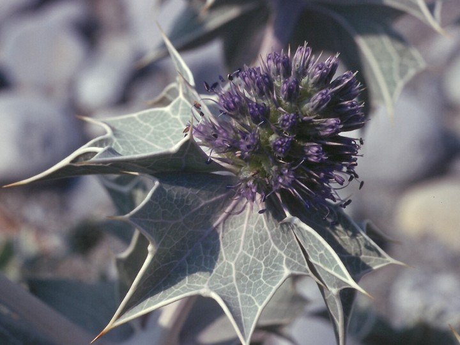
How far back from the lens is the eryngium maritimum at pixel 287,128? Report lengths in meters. 0.114
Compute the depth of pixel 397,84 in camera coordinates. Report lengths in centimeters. 15.4
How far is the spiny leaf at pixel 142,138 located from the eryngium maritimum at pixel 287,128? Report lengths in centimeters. 2.2
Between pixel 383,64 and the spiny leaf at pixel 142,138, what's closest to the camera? spiny leaf at pixel 142,138
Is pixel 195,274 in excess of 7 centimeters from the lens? Yes
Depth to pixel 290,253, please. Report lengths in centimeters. 11.1
